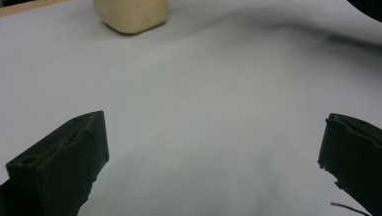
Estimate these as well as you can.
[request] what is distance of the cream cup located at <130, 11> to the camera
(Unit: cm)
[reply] 26.2 centimeters
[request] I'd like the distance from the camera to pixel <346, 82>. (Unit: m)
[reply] 0.236 meters
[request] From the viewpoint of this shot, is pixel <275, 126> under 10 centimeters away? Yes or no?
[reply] No
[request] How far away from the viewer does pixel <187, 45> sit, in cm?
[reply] 27.6 centimeters
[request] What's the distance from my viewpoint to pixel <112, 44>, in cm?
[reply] 27.3 centimeters
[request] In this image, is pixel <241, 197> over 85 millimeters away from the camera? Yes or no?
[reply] Yes
